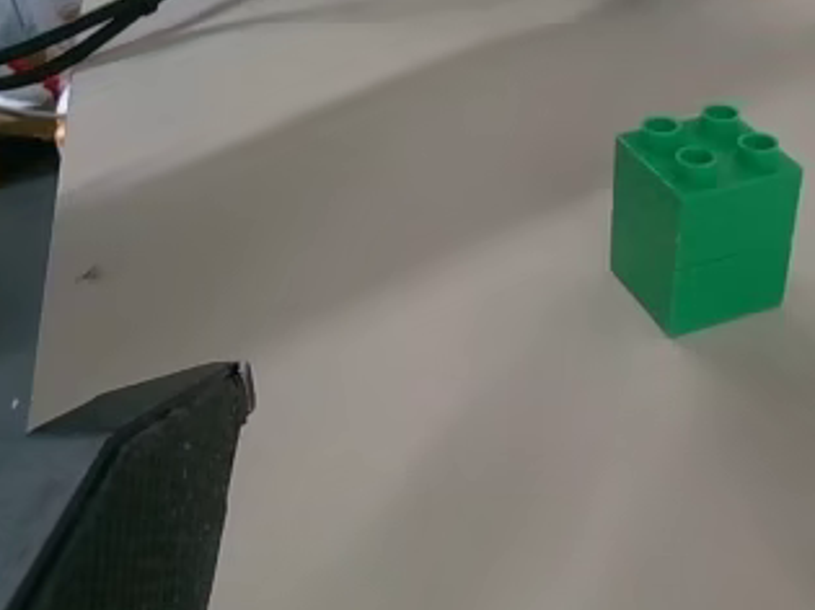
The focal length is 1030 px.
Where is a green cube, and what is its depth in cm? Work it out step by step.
Location: (707, 218)
Edge pixels: (706, 107), (706, 326)
Apparent size = 326 - 107 = 219 px
Real size: about 5.2 cm
Distance from the camera = focal length * real size / apparent size = 1030 * 5.2 / 219 = 24.5 cm
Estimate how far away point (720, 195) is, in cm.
22.4
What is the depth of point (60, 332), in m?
0.25
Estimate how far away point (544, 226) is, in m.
0.28
